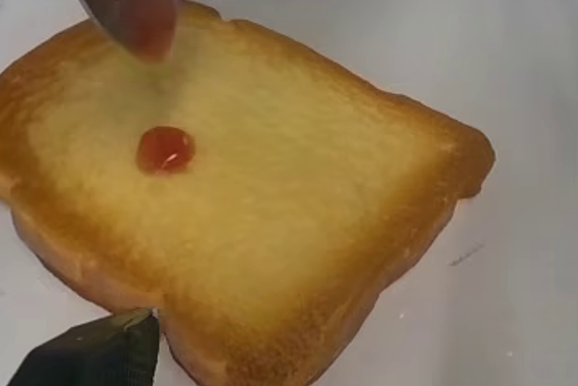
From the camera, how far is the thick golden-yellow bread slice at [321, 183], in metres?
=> Approximately 0.182 metres
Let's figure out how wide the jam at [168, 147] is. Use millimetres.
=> Approximately 16 millimetres
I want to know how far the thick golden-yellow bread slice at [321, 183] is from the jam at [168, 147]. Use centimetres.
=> Approximately 4.5 centimetres
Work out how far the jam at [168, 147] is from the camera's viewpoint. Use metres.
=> Approximately 0.185 metres
